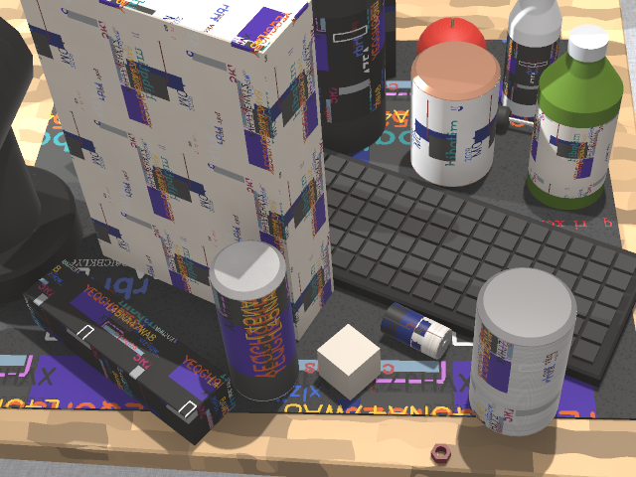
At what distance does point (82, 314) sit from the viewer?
33.00 inches

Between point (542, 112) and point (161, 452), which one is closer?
point (161, 452)

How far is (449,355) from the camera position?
0.841 m

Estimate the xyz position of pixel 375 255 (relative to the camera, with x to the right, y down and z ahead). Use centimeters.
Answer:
(4.7, 1.4, 88.9)

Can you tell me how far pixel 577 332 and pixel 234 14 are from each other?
36.6 centimetres

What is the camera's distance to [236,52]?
25.57 inches

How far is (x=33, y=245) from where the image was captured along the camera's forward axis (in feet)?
2.935

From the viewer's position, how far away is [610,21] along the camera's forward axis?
1.099 meters

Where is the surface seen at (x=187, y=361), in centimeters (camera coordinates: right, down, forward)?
(-9.7, 9.1, 80.4)

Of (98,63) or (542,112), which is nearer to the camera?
(98,63)

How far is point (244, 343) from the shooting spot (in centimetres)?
76.3

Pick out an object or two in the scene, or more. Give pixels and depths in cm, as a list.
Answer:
- can [453,112]: 88.6 cm
- battery [415,330]: 82.9 cm

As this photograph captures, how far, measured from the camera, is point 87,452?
81.5 centimetres

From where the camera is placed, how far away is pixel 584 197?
92.3 centimetres

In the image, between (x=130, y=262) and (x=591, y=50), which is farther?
(x=130, y=262)

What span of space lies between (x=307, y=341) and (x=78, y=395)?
0.601 feet

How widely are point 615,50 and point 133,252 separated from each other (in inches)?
20.44

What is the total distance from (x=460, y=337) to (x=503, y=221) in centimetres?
11.7
